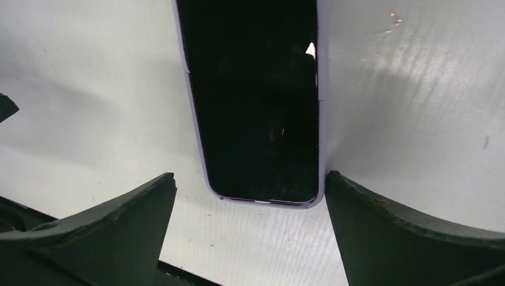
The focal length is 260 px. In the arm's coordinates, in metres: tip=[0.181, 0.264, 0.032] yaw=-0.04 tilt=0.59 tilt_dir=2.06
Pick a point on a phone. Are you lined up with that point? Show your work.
Phone: pixel (248, 40)
Going straight down, the gripper lands at: (257, 167)
Error right in the picture ~ -0.005 m
Error up in the picture ~ 0.074 m
Picture right, in the arm's axes = (cos(yaw), sin(yaw)) = (cos(-0.04), sin(-0.04)) = (0.999, -0.040)
Picture up, in the arm's axes = (-sin(yaw), cos(yaw)) = (0.040, 0.999)
Move = error right * picture right + error up * picture up = -0.005 * (0.999, -0.040) + 0.074 * (0.040, 0.999) = (-0.002, 0.074) m
Target = tip + move = (0.181, 0.264) + (-0.002, 0.074) = (0.179, 0.338) m
Distance to move = sqrt((-0.002)**2 + 0.074**2) = 0.074 m
Lined up (within 0.02 m)? 0.074 >= 0.02, so no
